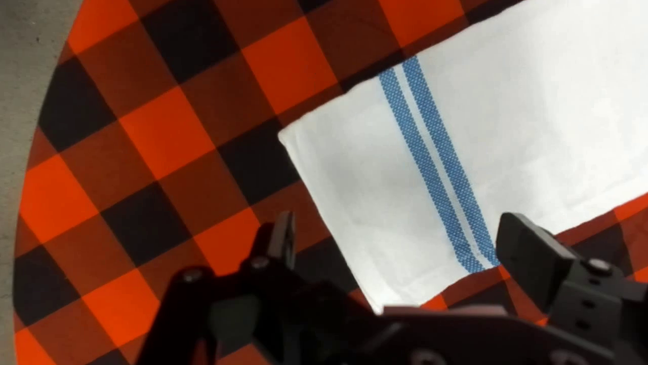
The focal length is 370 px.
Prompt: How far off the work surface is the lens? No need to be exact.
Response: ~22 centimeters.

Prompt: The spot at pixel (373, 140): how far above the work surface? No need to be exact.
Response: ~0 centimeters.

